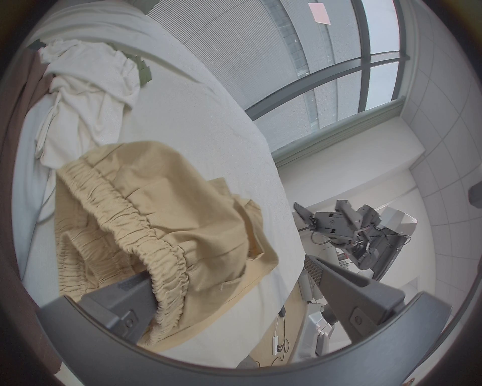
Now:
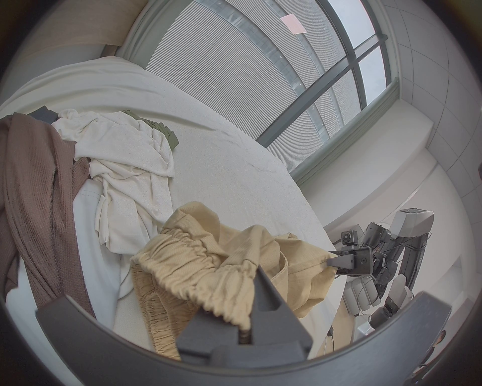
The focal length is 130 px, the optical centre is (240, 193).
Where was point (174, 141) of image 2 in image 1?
[146, 76]
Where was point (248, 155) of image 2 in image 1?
[230, 118]
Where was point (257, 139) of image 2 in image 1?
[245, 110]
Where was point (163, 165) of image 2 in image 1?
[123, 91]
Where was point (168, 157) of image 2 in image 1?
[132, 87]
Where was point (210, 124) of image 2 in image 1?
[196, 76]
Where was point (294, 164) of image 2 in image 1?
[276, 145]
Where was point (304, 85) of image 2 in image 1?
[310, 72]
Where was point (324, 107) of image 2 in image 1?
[322, 99]
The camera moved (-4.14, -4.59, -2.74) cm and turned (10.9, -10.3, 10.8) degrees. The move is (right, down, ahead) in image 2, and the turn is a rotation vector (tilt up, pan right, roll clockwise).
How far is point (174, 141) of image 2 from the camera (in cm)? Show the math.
Match in image 1: (146, 76)
Lens distortion: too large to triangulate
Depth by eye ≈ 28.5 cm
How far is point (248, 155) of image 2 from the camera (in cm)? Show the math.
Match in image 1: (230, 118)
Lens distortion: too large to triangulate
Depth by eye ≈ 72.2 cm
